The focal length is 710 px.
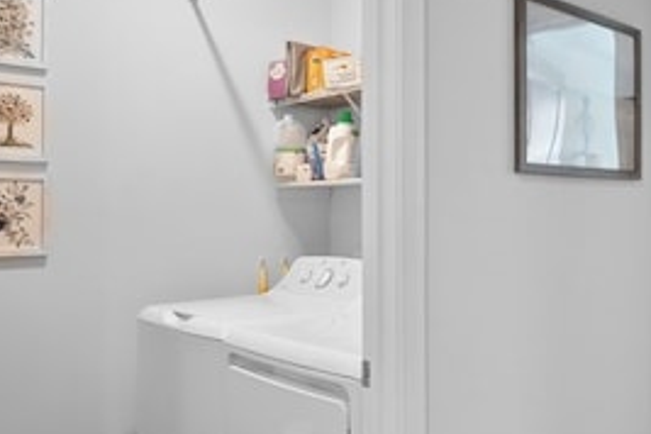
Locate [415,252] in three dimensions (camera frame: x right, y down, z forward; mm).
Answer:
(194, 74, 1474)

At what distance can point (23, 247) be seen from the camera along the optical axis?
110 inches

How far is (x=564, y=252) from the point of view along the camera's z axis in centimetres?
180

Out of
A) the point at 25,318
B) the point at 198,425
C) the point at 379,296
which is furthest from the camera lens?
the point at 25,318

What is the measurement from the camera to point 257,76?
3.25 meters

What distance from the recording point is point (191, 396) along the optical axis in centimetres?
229

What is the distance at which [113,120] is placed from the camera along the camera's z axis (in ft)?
9.69

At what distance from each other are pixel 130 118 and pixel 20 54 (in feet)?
1.32

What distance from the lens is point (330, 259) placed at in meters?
2.78

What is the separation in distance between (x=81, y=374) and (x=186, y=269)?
52 cm

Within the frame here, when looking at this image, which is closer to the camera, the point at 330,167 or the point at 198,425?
the point at 198,425

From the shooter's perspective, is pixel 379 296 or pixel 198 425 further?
pixel 198 425

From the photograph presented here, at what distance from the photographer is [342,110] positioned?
308 cm

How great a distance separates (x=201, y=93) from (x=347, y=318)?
1.36 meters

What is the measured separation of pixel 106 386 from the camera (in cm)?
294

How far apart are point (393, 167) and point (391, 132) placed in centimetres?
7

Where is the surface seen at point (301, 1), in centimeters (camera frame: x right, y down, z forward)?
(-8, -98, 335)

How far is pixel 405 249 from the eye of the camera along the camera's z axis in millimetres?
1464

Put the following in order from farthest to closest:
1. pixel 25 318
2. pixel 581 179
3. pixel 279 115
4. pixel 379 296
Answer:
pixel 279 115, pixel 25 318, pixel 581 179, pixel 379 296

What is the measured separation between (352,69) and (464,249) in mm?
1348

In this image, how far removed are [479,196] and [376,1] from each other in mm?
486

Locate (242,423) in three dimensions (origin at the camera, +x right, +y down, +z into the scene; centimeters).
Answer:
(-20, 55, 200)

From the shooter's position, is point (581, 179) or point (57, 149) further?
point (57, 149)
